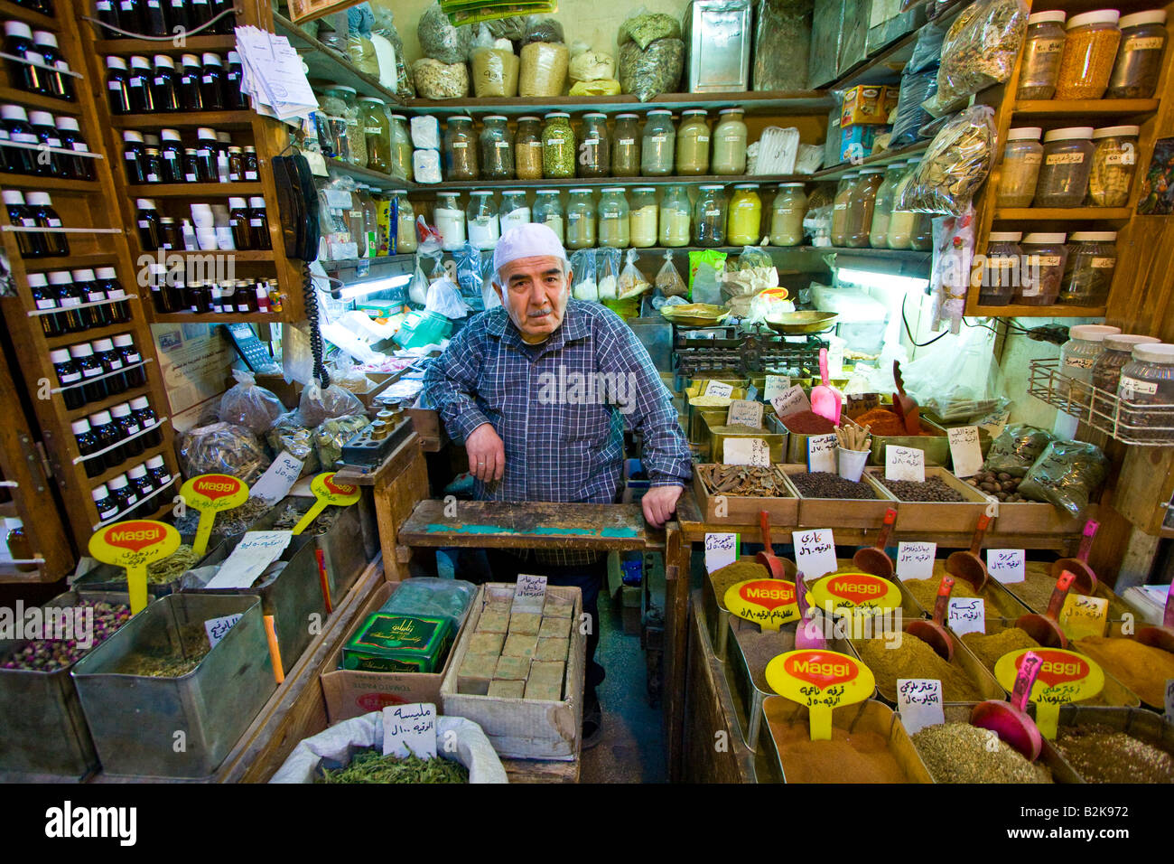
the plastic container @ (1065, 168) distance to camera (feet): 5
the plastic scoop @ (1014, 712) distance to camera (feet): 4
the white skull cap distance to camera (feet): 6
